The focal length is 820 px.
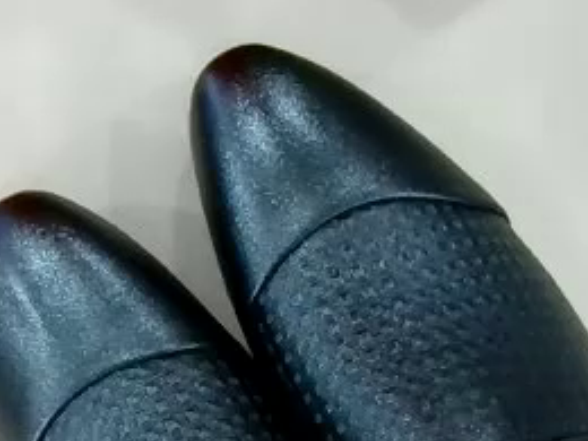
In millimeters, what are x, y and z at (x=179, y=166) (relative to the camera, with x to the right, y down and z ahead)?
(-36, -17, 260)

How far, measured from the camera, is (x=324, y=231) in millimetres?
210

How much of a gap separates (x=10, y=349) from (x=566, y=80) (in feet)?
0.66

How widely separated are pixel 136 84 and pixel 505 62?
0.12 metres

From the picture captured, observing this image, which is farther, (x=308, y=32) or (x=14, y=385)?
(x=308, y=32)

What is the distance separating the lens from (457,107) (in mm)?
268

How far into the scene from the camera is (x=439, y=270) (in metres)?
0.21

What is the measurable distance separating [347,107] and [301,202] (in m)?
0.03

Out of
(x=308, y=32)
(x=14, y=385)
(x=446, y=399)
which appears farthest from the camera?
(x=308, y=32)

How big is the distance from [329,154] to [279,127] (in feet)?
0.05

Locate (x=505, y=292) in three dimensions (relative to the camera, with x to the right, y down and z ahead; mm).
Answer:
(55, 18, 206)

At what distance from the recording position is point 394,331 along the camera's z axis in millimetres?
197

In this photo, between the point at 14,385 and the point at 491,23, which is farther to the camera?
the point at 491,23

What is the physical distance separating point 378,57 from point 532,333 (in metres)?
0.11

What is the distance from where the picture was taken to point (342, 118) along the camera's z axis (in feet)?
0.73

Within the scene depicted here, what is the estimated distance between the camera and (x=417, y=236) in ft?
0.69

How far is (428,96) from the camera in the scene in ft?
0.88

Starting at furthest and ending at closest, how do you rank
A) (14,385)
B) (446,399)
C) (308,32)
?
(308,32) > (14,385) > (446,399)

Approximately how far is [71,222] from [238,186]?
0.05m

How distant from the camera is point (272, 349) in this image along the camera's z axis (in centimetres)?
21.0

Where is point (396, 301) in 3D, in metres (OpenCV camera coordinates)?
(0.026, 0.020, 0.201)

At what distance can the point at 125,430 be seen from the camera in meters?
0.19
